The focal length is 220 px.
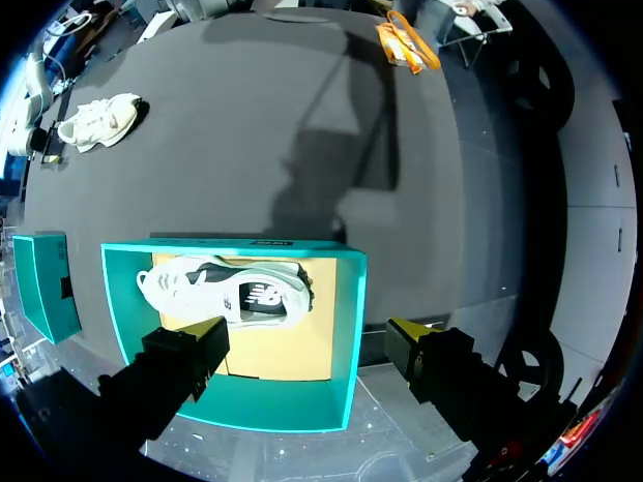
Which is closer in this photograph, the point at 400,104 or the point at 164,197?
the point at 164,197

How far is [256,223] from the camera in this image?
35.8cm

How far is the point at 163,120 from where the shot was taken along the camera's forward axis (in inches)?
12.48

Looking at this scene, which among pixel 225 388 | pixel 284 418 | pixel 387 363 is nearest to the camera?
pixel 284 418

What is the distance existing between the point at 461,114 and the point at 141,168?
73.9cm

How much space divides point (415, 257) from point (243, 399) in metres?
0.42

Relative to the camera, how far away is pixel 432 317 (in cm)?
41.3

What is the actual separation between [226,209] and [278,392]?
0.35 m

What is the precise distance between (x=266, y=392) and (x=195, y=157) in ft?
1.52

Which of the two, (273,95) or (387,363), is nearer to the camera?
(273,95)

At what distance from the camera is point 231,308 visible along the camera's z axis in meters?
0.26

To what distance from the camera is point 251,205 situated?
13.95 inches

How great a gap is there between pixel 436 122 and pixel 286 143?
1.073 feet

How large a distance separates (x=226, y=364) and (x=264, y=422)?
0.15m

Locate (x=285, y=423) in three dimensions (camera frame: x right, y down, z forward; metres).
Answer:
(-0.058, 0.300, 0.264)

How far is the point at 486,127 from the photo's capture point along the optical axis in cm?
40.8

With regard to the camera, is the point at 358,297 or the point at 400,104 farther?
the point at 400,104

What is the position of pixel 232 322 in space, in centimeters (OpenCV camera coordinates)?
(-12.0, 11.0, 26.5)

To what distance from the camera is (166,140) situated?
1.060ft

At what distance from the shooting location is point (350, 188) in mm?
371

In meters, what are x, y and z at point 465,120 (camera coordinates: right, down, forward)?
(0.356, -0.297, 0.393)

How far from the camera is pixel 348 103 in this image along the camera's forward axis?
1.175 feet

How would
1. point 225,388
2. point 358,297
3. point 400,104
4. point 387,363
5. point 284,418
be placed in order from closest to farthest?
point 358,297 < point 284,418 < point 225,388 < point 400,104 < point 387,363
